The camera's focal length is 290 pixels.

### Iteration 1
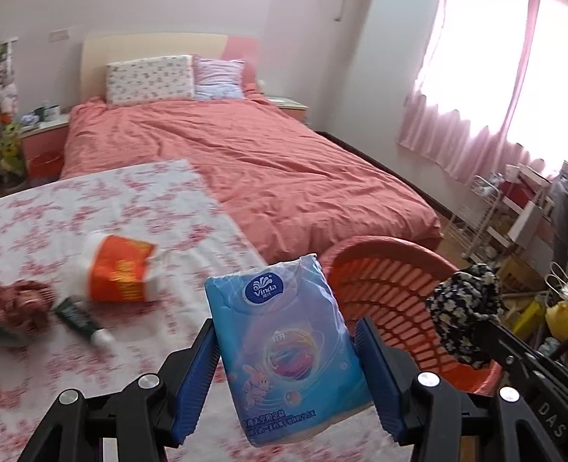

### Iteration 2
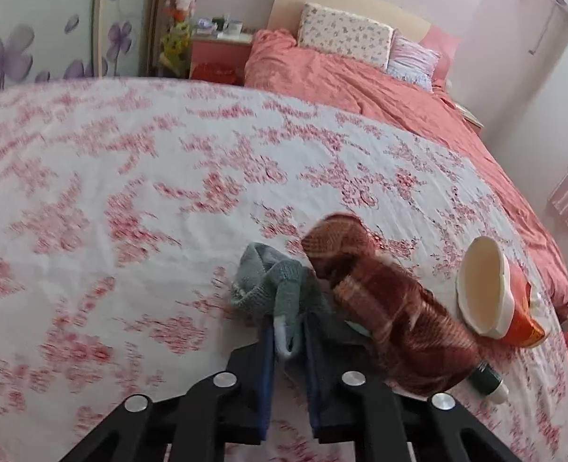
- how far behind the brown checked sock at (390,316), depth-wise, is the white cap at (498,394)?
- 26 millimetres
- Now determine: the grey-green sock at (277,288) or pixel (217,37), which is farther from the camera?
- Pixel (217,37)
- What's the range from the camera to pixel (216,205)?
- 185 millimetres
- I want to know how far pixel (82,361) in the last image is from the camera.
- 100 millimetres
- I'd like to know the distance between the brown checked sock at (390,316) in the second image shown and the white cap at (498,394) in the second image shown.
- 123 millimetres
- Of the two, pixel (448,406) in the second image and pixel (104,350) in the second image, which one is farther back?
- Pixel (104,350) in the second image
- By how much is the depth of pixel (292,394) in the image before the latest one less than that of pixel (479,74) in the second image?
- 1896 millimetres
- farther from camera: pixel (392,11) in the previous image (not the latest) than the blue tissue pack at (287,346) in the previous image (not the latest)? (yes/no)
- Yes
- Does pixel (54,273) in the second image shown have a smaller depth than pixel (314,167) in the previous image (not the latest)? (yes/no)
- Yes
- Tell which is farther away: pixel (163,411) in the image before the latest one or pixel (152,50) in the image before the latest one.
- Pixel (152,50) in the image before the latest one
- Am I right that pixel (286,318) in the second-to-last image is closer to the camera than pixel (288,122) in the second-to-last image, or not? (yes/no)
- Yes
